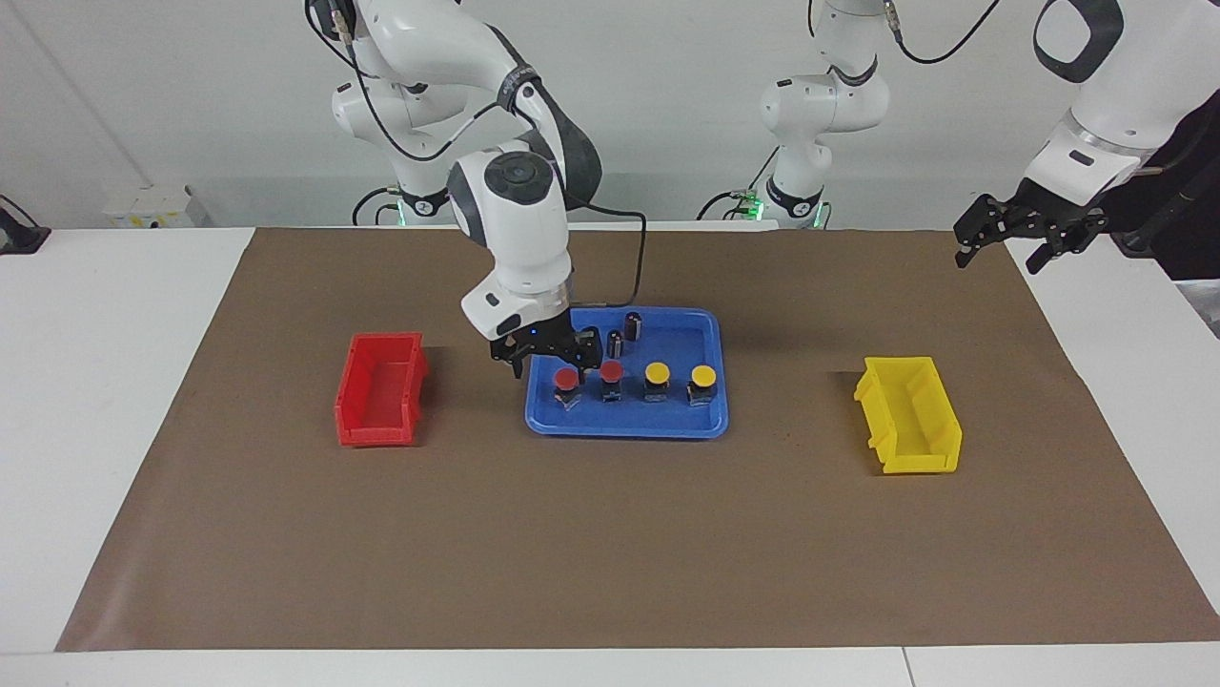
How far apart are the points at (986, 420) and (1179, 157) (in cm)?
50.6
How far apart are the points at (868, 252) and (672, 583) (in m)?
0.79
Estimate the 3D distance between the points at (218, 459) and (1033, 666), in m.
1.22
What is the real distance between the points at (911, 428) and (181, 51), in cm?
193.0
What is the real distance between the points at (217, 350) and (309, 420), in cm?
24.5
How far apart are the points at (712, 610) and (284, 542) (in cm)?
62.6
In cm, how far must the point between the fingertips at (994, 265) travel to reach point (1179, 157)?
19.8
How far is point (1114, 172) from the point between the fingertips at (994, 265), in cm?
20.8
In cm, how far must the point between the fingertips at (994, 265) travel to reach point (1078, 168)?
21.0
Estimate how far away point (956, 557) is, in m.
0.86
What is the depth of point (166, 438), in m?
0.95
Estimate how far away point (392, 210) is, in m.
1.35
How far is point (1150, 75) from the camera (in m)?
0.51
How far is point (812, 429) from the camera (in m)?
0.98
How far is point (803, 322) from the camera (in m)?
1.10
